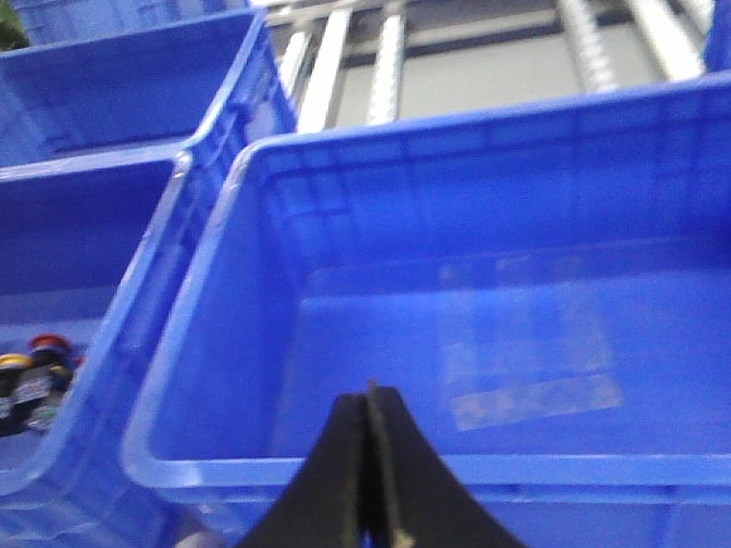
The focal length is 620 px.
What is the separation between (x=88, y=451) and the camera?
0.384m

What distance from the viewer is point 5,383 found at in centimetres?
60.3

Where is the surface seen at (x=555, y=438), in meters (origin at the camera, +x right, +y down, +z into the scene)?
(0.143, 0.124, 0.474)

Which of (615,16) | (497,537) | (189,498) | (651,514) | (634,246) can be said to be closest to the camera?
(497,537)

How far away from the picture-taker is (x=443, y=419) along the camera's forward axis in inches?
19.95

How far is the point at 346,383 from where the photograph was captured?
548mm

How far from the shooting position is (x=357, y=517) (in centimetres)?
7.7

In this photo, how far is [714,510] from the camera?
0.981ft

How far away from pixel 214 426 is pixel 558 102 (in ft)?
1.184

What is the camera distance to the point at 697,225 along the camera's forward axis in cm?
56.6

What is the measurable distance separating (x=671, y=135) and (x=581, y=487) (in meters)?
0.333

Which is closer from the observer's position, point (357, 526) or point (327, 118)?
point (357, 526)

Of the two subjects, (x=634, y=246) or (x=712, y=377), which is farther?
(x=634, y=246)

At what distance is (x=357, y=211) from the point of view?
0.588 m

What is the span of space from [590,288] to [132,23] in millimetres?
1451

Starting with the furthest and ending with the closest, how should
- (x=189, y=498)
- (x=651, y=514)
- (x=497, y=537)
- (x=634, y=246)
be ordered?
(x=634, y=246) → (x=189, y=498) → (x=651, y=514) → (x=497, y=537)

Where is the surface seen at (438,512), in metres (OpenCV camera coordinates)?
(0.009, 0.028, 0.075)

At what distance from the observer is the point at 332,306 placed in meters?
0.613

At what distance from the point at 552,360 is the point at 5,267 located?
59.0 centimetres

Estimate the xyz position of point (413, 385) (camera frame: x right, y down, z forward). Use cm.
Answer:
(4.1, 9.6, 53.4)

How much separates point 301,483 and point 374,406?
0.024 m

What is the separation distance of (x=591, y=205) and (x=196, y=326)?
14.14 inches

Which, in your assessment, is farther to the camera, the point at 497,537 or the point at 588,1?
the point at 588,1
